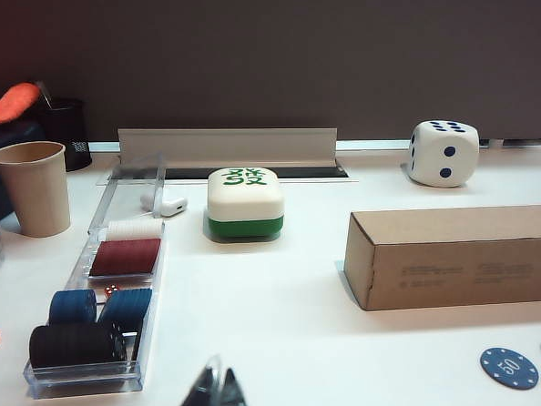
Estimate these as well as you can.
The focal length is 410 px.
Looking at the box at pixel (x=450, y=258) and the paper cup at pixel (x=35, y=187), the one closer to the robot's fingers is the box.
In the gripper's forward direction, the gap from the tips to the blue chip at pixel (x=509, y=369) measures 15.2 cm.
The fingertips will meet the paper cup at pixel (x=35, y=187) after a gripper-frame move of 22.9 cm left, 10.5 cm down and 33.7 cm forward.
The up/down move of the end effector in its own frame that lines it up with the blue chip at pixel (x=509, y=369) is 16.6 cm down.
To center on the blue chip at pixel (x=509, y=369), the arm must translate right.
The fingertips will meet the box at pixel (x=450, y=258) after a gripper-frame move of 16.9 cm right, 11.8 cm down and 22.7 cm forward.
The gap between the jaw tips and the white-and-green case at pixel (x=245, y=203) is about 35.4 cm.
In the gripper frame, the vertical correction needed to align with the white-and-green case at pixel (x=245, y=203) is 12.1 cm down.
